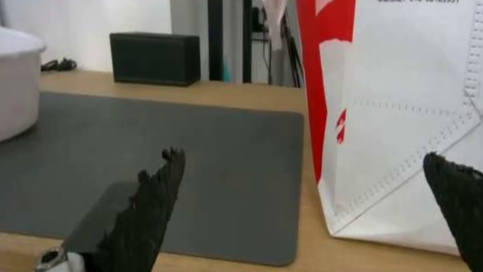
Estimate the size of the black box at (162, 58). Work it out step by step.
True size ≈ 22.4 cm
Edges: (112, 56), (199, 61)
Size in the image = √((199 - 112)² + (61 - 56)²) = 87 px
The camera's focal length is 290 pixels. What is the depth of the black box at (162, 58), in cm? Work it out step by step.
Depth = focal length · true size / size in the image = 290 · 22.4 / 87 = 74.7 cm
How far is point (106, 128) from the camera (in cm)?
50.3
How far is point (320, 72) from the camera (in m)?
0.254
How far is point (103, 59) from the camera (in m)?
0.882
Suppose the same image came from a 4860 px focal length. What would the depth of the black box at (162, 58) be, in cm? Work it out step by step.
Depth = focal length · true size / size in the image = 4860 · 22.4 / 87 = 1251.3 cm
